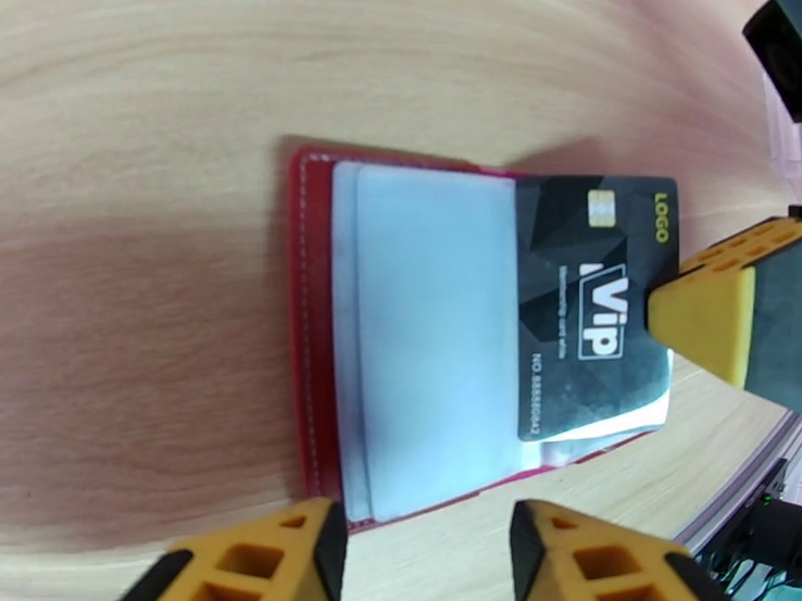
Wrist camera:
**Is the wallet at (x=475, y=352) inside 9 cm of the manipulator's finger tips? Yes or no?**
Yes.

